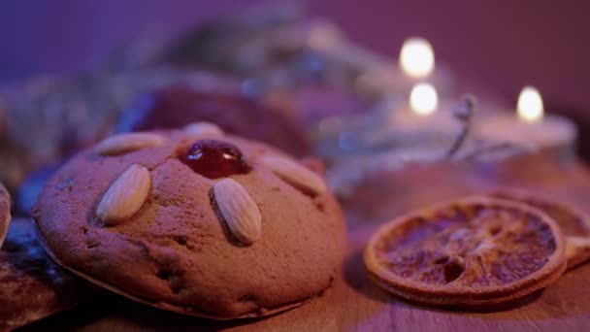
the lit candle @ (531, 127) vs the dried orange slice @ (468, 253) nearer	The dried orange slice.
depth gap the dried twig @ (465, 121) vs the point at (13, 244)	4.7 cm.
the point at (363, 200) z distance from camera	32.4 cm.
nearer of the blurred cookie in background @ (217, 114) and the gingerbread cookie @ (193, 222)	The gingerbread cookie.
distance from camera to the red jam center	24.6 cm.
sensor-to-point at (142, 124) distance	29.5 cm.
